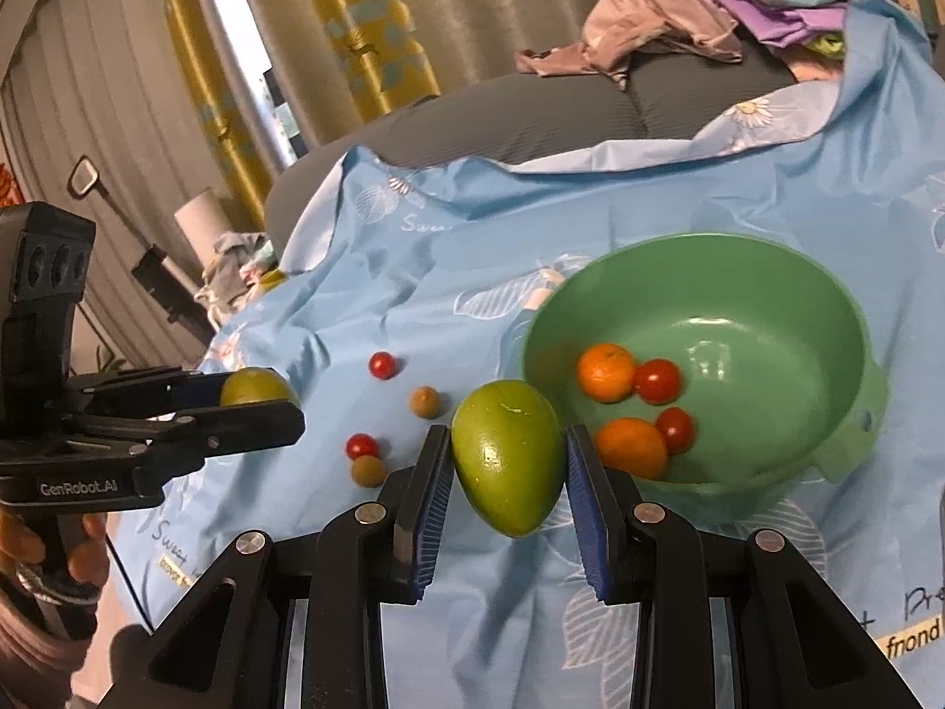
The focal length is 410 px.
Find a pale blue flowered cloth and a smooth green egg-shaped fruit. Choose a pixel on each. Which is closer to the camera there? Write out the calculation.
Pale blue flowered cloth: at (827, 191), depth ≈ 38.8 cm
Smooth green egg-shaped fruit: at (509, 452), depth ≈ 9.9 cm
Depths: 9.9 < 38.8
Closer: smooth green egg-shaped fruit
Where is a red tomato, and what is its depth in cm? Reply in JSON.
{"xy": [657, 380], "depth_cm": 25.3}
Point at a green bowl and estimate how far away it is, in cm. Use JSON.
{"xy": [768, 341], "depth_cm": 25.2}
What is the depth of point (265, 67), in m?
0.93
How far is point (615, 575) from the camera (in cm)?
6.4
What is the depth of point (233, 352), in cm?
53.2
